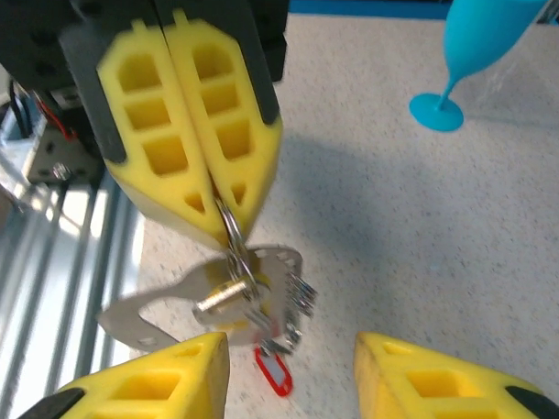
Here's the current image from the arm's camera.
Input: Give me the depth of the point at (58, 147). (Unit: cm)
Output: ~38.6 centimeters
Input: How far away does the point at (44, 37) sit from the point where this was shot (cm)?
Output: ~11.1 centimeters
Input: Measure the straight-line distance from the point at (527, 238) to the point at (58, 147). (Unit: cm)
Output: ~51.3 centimeters
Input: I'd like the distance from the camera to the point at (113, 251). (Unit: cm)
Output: ~33.5 centimeters
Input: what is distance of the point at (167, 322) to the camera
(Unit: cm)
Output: ~30.0 centimeters
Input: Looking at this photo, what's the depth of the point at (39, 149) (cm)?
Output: ~38.3 centimeters
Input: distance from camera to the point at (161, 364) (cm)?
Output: ~7.3 centimeters
